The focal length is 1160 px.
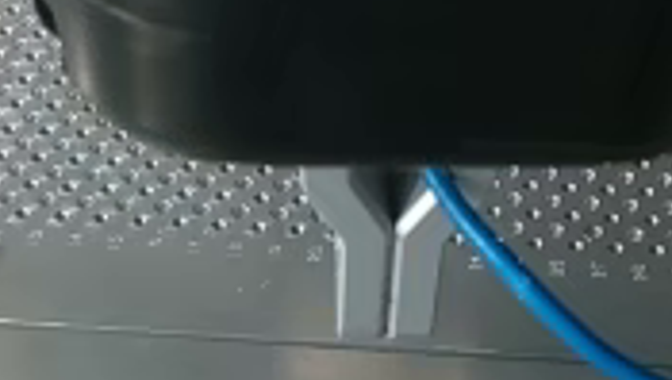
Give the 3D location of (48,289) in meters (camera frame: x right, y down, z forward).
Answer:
(-0.138, 0.048, 0.553)

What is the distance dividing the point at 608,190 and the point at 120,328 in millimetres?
262

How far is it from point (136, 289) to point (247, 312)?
0.055 m

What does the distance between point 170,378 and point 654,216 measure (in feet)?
0.857

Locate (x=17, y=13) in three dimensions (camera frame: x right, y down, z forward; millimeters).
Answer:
(-189, -105, 694)

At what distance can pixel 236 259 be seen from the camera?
572 millimetres

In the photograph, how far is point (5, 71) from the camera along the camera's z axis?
0.660m

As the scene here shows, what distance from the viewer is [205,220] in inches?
23.16

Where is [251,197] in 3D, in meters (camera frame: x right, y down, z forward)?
(-0.044, 0.004, 0.601)

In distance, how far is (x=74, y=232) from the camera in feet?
1.900

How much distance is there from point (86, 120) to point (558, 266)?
0.264m

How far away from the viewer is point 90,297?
552 mm

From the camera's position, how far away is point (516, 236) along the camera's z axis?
59.1cm

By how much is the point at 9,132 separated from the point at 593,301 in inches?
12.50

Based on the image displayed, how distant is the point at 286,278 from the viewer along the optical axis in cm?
56.4

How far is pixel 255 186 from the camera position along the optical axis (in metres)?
0.607

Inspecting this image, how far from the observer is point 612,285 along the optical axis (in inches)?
22.48

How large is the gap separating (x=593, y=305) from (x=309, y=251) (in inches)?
5.50
